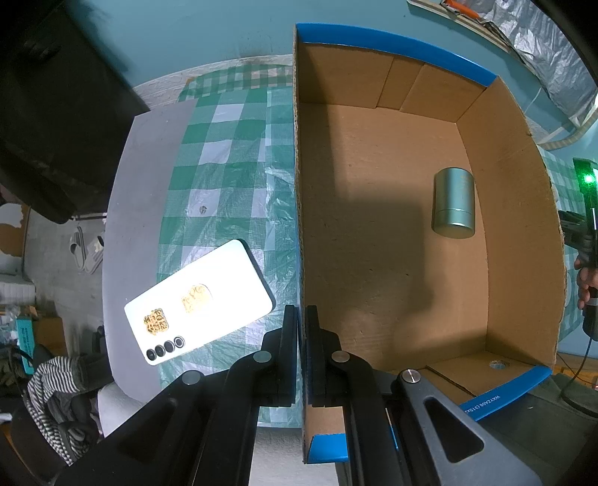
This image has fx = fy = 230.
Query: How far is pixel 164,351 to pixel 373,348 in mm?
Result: 207 mm.
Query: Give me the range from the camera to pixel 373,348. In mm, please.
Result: 192 mm.
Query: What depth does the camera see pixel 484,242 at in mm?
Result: 202 mm.
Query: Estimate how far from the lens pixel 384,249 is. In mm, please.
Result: 204 mm.
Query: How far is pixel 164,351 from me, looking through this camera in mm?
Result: 190 mm.
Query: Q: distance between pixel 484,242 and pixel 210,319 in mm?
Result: 308 mm.
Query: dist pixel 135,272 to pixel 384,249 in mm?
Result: 261 mm.
